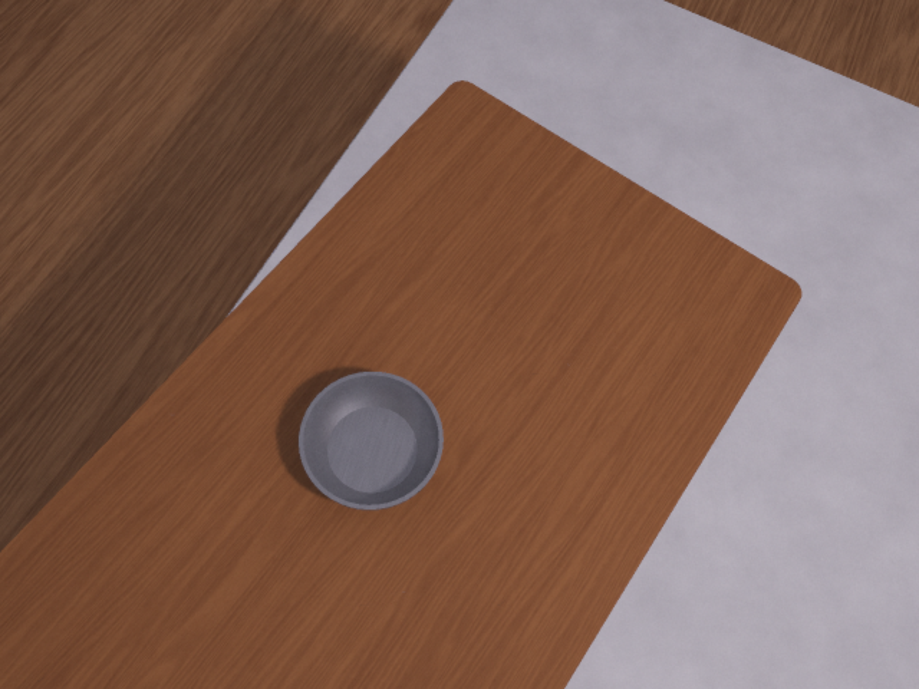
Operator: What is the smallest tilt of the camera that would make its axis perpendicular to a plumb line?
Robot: 65 deg
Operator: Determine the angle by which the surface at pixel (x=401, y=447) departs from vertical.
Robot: 90 deg
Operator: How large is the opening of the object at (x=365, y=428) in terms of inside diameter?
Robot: 4.0 inches
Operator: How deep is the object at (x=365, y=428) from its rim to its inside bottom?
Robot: 1.1 inches
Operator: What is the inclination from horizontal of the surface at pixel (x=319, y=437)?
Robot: 49 deg
